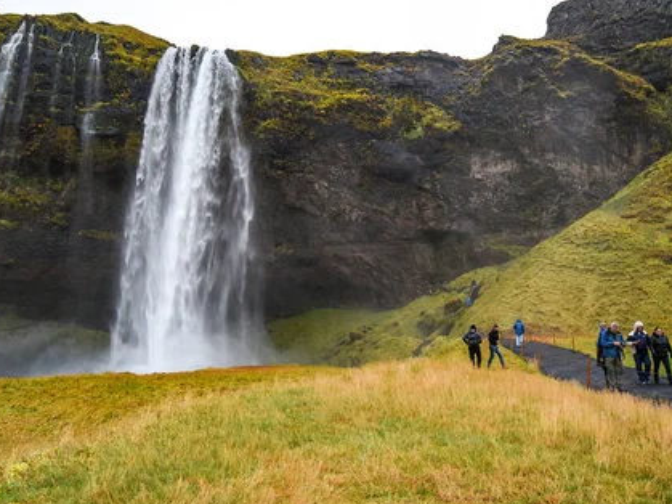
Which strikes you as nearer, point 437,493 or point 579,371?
point 437,493

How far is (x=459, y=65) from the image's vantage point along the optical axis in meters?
66.6

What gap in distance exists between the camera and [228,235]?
53.8 meters

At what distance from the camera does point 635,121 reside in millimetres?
56541

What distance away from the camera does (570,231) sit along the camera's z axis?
48125 mm

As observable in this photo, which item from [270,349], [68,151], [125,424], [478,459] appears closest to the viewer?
[478,459]

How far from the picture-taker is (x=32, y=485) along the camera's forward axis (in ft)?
27.6

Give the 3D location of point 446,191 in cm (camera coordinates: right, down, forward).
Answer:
(1239, -677, 5788)

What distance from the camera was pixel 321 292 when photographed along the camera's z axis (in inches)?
2490

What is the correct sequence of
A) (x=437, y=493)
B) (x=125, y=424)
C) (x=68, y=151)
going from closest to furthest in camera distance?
(x=437, y=493) → (x=125, y=424) → (x=68, y=151)

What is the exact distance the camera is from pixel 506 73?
2325 inches

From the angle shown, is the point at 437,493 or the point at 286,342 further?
the point at 286,342

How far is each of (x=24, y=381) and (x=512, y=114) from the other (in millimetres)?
52599

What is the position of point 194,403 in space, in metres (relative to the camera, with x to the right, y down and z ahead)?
(-4.13, 4.42, 15.39)

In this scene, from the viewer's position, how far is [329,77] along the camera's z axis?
6271 cm

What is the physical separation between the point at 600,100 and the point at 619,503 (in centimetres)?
5986

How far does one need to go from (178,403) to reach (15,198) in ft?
142

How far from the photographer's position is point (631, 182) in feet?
176

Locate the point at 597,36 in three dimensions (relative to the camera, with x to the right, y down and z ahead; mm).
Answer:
(36562, -30191, 71470)

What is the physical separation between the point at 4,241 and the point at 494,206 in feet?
165

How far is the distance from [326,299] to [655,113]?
42502mm

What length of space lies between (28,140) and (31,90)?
15.6 feet

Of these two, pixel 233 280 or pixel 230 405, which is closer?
pixel 230 405
